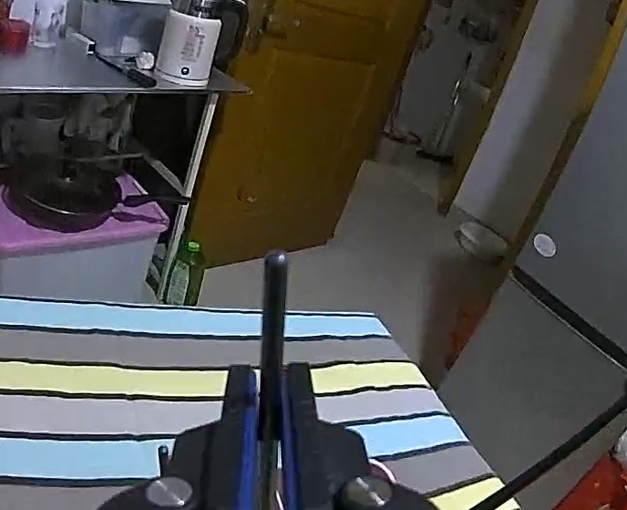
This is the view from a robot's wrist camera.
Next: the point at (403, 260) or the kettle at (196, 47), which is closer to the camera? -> The kettle at (196, 47) sits closer.
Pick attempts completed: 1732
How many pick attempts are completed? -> 1732 pick attempts have been completed.
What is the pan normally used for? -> Cooking or frying food
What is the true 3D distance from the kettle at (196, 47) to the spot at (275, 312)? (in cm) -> The distance is about 132cm.
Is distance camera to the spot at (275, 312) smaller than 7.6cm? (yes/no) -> no
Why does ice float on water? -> Ice floats because it is less dense than liquid water.
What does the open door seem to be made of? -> Brown wood
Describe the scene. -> A gripper holds a thin dark stick upright over a surface with colourful stripes. Behind it are a counter with household items, a pan on a pink-lidded container and an open brown door. A grey cabinet-like appliance stands on the right.
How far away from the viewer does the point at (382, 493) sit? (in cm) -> Somewhere near 8cm.
